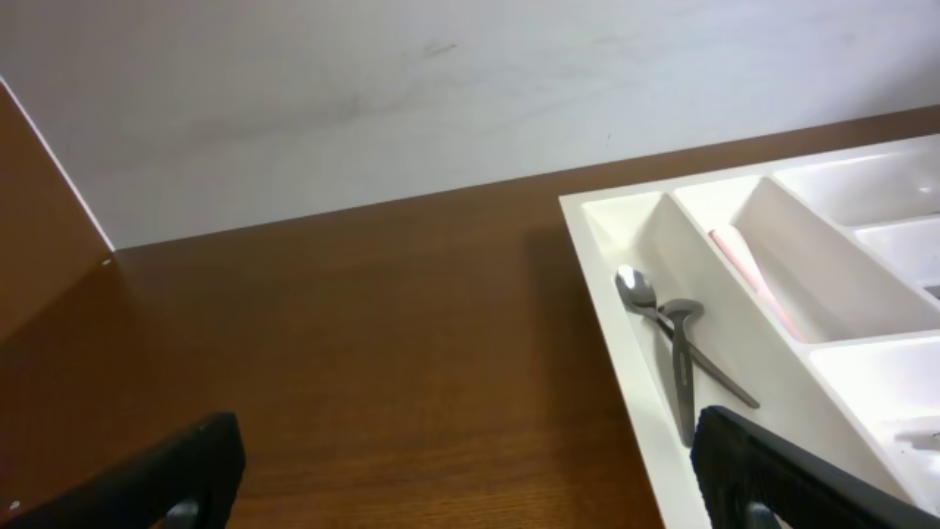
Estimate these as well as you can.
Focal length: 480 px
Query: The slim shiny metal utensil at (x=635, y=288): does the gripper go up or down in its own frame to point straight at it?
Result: down
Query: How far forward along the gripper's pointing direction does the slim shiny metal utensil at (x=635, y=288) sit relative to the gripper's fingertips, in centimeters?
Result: 26.1 cm
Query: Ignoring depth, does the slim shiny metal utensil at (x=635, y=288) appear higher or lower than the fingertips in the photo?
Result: higher
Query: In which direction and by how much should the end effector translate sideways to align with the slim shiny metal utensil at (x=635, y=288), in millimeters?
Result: 130 mm right
